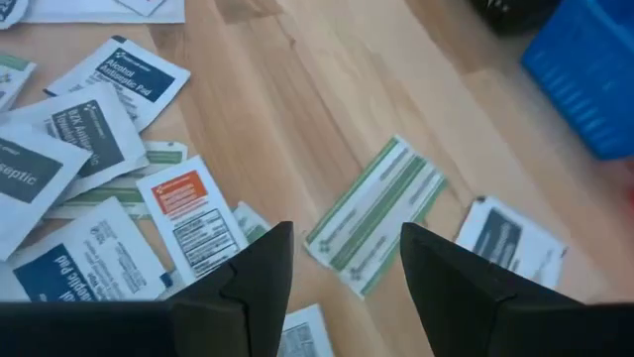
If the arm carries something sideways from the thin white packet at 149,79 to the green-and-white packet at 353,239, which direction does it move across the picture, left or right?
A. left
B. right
B
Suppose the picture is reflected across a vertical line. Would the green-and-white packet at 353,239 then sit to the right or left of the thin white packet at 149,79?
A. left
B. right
A
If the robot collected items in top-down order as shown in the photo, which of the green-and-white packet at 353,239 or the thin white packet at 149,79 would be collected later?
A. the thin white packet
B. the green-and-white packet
B
